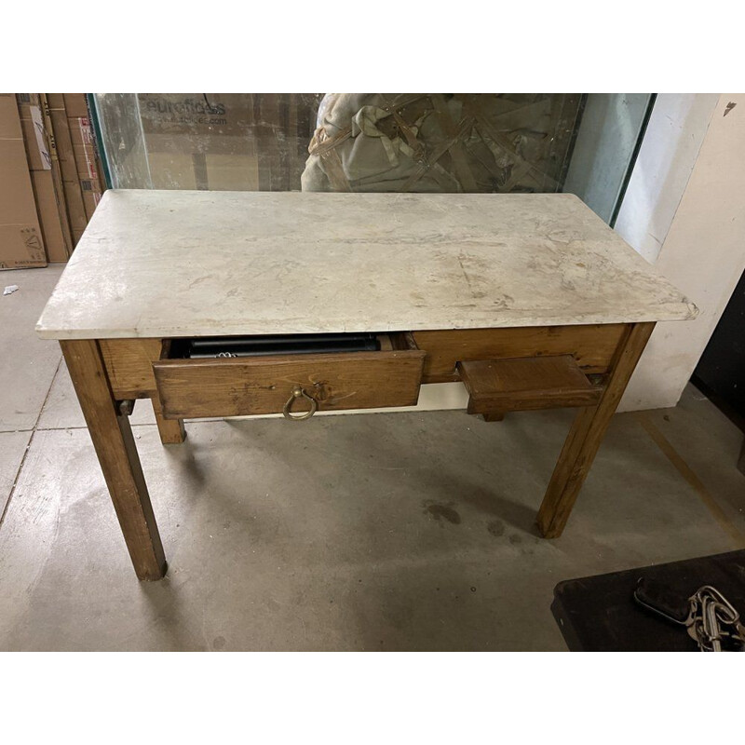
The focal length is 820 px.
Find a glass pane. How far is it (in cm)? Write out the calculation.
Pixel: (372, 142)
Edge pixels: (103, 138), (632, 145)
Size in the image = sqrt((632 - 103)^2 + (145 - 138)^2) = 529 px
Physical size ≈ 132.5 cm
Distance = focal length * physical size / size in the image = 820 * 132.5 / 529 = 205.4 cm
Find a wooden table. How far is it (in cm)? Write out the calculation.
Pixel: (349, 278)
Edge pixels: (37, 330), (694, 306)
Size in the image = sqrt((694 - 37)^2 + (330 - 306)^2) = 657 px
Physical size ≈ 134.3 cm
Distance = focal length * physical size / size in the image = 820 * 134.3 / 657 = 167.6 cm
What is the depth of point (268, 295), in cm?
159.1
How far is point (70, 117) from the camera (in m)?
2.92
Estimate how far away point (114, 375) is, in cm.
157.8
